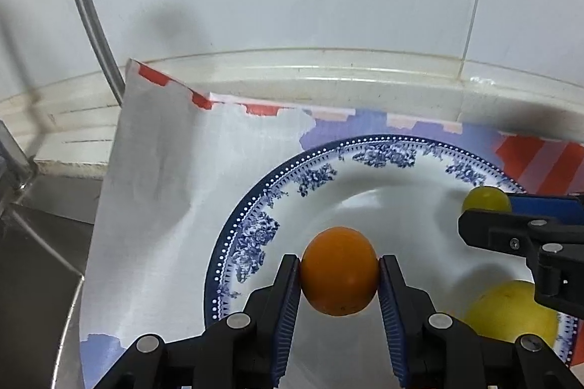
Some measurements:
Input: The yellowish fruit @ (x=507, y=312) lands on which side, left or right, if the image is flipped side-to-side?
Output: left
Input: Which side of the frame, left or right, would you cut away to lose the yellow fruit @ (x=491, y=199) while keeping the small orange tomato @ (x=340, y=262)?
Output: right
Input: Which side border of the image, left or right, has more space between it and the yellow fruit @ (x=491, y=199)?
Output: left
Input: Sweeping across the picture rightward, which of the small orange tomato @ (x=340, y=262) or the yellowish fruit @ (x=507, y=312) gets touched last?
Output: the yellowish fruit
